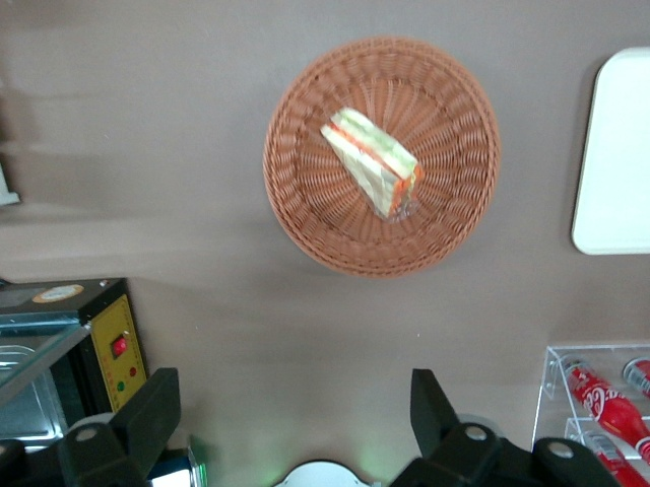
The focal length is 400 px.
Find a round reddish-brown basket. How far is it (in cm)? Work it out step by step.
Location: (411, 88)
Opposite edges: (296, 243), (467, 71)
Size in pixels = √((467 - 296)² + (243 - 71)²) = 243 px
Physical size ≈ 29.2 cm
Distance = focal length · physical size / size in pixels = 400 · 29.2 / 243 = 48.1 cm
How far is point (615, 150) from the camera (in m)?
0.523
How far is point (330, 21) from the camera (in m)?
0.490
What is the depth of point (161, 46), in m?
0.504
